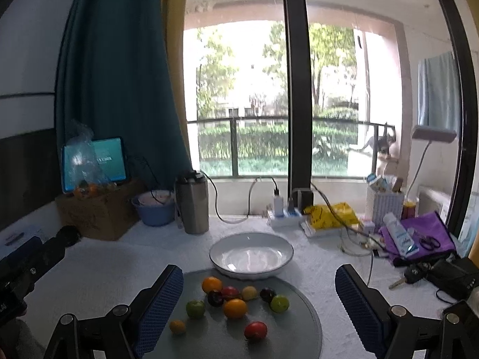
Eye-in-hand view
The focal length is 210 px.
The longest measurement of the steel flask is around 7.0 inches.
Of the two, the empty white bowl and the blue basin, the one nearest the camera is the empty white bowl.
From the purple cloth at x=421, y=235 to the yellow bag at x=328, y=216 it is 10.1 inches.
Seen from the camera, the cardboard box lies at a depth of 18.5 inches.
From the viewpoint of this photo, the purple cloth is 16.2 inches away.
